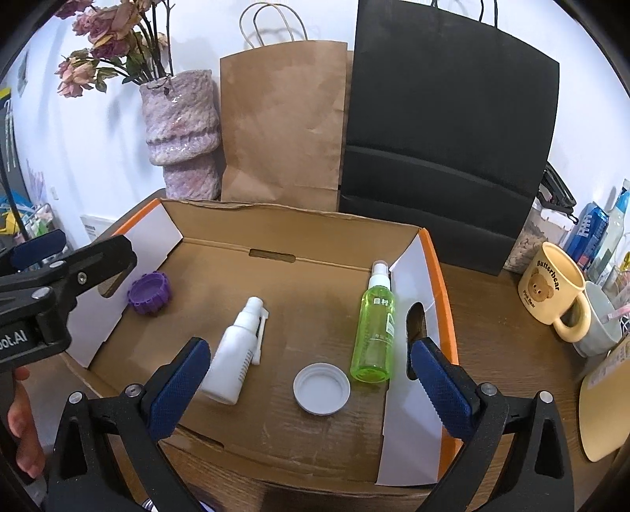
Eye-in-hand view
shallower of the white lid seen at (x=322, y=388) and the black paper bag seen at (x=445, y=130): the white lid
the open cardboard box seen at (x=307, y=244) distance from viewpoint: 10.6 in
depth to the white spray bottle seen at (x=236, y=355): 6.7 in
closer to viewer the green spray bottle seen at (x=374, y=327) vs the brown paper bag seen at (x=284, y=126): the green spray bottle
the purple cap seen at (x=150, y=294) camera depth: 8.5 in
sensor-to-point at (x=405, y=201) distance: 10.5 in
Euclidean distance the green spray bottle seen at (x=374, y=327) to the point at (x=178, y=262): 9.6 in
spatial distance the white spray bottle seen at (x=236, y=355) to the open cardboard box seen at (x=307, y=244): 5.7 in
